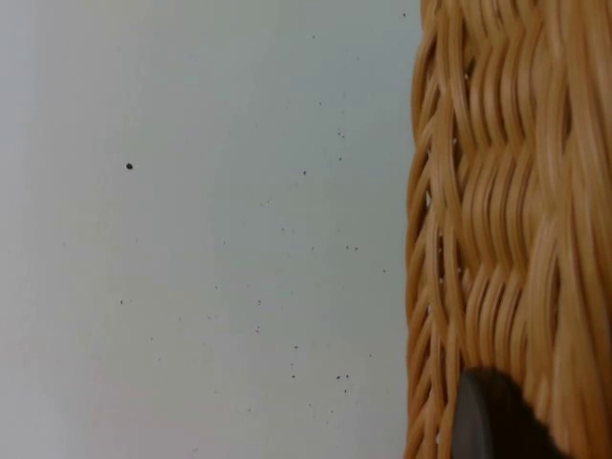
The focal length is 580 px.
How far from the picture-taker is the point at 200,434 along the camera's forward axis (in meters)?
0.231

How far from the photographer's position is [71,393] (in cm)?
21.4

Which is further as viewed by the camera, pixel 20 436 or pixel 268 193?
pixel 268 193

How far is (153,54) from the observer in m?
0.234

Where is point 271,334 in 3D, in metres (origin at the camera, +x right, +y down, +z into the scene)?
(-0.016, 0.039, 0.246)

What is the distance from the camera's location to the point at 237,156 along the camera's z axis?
9.66 inches

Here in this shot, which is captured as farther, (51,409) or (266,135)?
(266,135)

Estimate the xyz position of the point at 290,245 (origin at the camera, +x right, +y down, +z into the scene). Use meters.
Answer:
(-0.008, 0.002, 0.252)

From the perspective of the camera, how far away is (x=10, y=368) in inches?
8.14

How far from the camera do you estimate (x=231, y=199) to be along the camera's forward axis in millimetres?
243

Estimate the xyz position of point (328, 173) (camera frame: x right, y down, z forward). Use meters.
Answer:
(0.008, -0.030, 0.261)

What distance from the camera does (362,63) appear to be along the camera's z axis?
0.892ft

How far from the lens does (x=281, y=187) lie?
0.827 feet

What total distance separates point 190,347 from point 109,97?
0.334 ft

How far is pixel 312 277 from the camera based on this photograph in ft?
0.836

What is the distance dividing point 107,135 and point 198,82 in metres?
0.043

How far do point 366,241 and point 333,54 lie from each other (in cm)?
8.6

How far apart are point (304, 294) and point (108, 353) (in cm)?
8.2

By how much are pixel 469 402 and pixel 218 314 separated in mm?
149

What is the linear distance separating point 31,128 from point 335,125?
12.3 centimetres

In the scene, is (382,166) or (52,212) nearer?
(52,212)
